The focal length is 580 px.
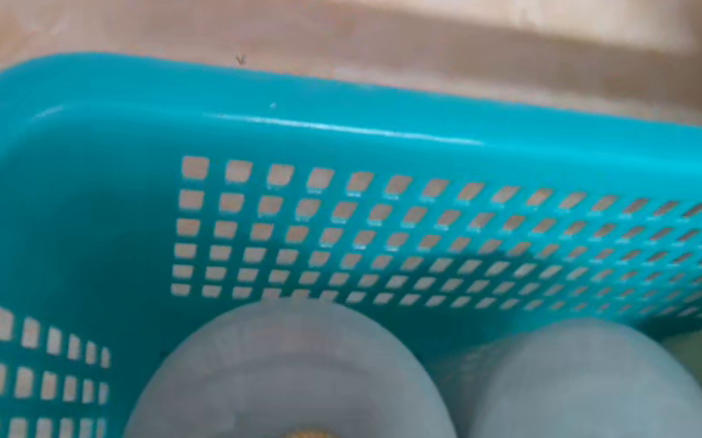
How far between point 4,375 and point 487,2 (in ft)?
0.874

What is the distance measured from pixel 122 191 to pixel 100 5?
12.8cm

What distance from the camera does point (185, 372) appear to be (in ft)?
0.399

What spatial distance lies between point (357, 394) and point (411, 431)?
0.015m

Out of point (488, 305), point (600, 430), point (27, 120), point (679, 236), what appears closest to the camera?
point (27, 120)

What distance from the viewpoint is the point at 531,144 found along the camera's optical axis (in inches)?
5.96

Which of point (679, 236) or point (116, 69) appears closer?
point (116, 69)

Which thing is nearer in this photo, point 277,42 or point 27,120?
point 27,120

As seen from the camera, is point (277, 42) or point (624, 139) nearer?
point (624, 139)

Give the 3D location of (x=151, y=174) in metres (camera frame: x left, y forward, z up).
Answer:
(0.049, 0.141, 0.010)

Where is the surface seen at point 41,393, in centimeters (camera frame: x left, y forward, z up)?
(8.0, 14.3, -4.2)

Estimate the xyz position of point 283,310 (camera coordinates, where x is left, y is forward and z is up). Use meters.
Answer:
(0.016, 0.133, -0.020)

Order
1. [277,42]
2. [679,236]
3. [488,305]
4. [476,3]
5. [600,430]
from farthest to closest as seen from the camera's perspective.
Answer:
[476,3] > [277,42] > [488,305] > [679,236] > [600,430]

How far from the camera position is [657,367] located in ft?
0.521

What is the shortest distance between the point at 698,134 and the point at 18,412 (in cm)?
18.3

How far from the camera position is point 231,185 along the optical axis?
148 mm

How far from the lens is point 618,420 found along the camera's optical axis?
0.148 m

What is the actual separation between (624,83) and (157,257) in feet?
0.832

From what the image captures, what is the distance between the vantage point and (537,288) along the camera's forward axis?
0.732ft

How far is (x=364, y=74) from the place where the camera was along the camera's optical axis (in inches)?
10.55

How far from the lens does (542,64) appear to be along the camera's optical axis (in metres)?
0.302

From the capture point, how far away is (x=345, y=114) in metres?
0.136

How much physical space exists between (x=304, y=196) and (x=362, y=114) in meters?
0.028
